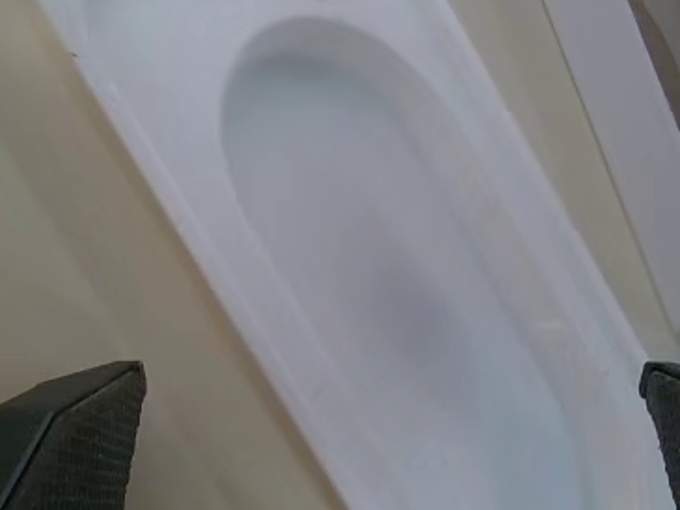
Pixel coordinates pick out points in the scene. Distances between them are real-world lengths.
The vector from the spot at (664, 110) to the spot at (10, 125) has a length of 16.2 centimeters.
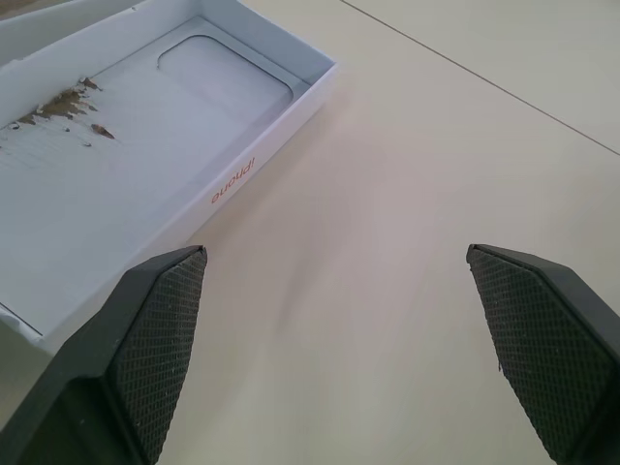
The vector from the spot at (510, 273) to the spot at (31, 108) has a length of 22.5 centimeters.
